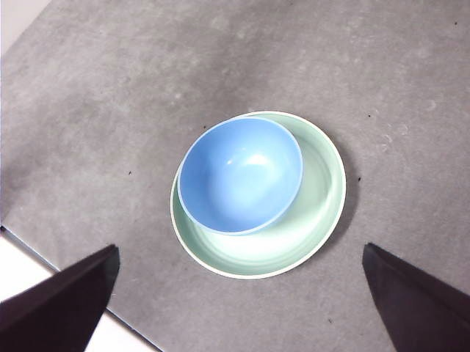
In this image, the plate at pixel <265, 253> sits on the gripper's right.
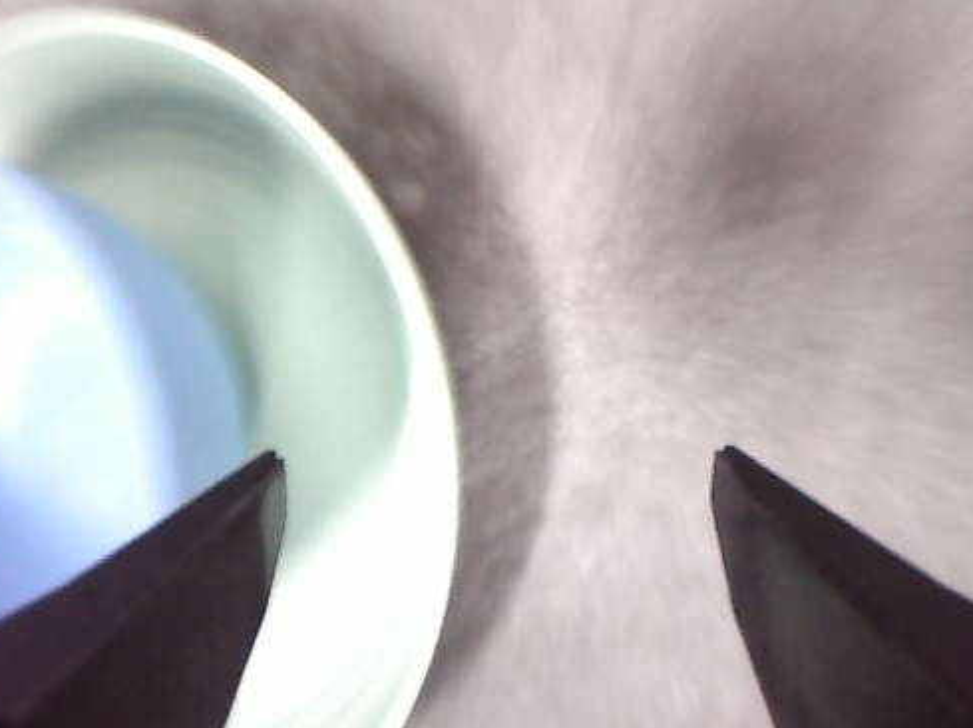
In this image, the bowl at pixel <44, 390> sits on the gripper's left.
